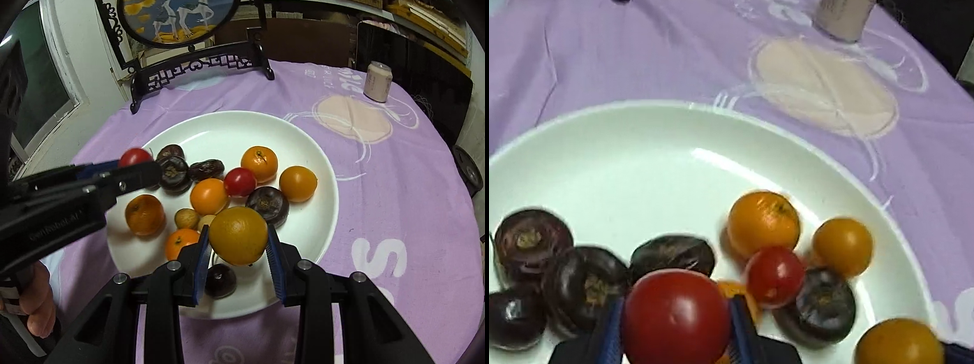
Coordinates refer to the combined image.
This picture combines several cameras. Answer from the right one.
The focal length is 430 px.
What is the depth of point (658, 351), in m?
0.102
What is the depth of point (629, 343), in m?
0.106
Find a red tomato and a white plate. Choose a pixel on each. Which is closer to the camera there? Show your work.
Red tomato: pixel (675, 327), depth ≈ 10.2 cm
White plate: pixel (604, 145), depth ≈ 24.8 cm
Depths: 10.2 < 24.8
Answer: red tomato
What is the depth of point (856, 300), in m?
0.207
